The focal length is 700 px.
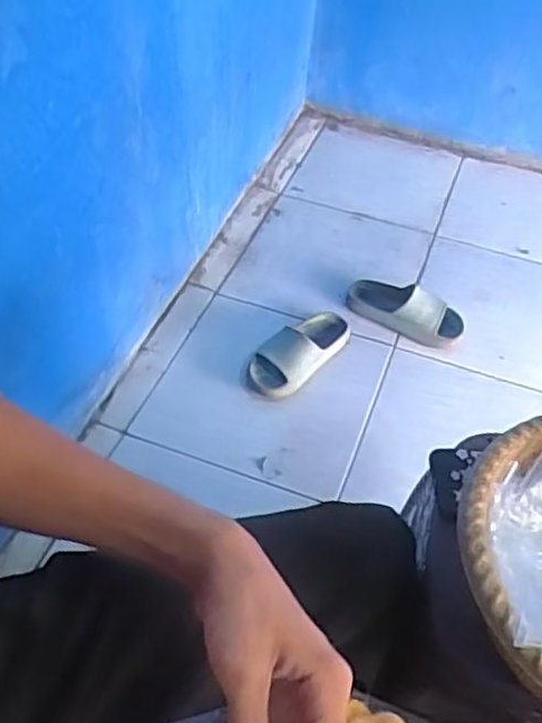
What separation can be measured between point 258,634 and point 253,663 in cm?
1.4

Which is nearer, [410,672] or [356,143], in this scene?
[410,672]

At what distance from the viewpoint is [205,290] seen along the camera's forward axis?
5.033ft

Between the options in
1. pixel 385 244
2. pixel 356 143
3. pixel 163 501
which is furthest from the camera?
pixel 356 143

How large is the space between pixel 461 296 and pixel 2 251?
3.265ft

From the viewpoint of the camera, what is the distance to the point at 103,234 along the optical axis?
1.135m

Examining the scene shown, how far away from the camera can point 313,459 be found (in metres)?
1.284

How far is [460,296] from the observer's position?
1.549m

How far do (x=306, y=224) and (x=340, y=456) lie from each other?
63.7 centimetres

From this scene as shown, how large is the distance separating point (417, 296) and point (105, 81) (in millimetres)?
776

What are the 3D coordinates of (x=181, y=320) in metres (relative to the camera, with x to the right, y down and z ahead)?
(-0.189, -0.087, 1.493)

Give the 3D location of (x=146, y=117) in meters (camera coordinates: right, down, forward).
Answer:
(-0.202, -0.398, 1.152)

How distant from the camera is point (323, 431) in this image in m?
1.330

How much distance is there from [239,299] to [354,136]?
2.370 ft

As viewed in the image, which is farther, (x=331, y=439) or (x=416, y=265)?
(x=416, y=265)

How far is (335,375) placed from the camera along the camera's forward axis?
1.414 meters

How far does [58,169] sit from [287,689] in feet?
2.554

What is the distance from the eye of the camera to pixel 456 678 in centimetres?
62.0

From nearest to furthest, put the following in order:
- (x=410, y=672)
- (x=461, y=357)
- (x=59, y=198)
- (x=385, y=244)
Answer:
(x=410, y=672)
(x=59, y=198)
(x=461, y=357)
(x=385, y=244)

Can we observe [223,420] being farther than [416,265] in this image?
No

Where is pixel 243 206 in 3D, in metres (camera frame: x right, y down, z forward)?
(-0.064, -0.368, 1.672)

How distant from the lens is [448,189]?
5.769 feet

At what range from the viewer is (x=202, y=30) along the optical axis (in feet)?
4.177
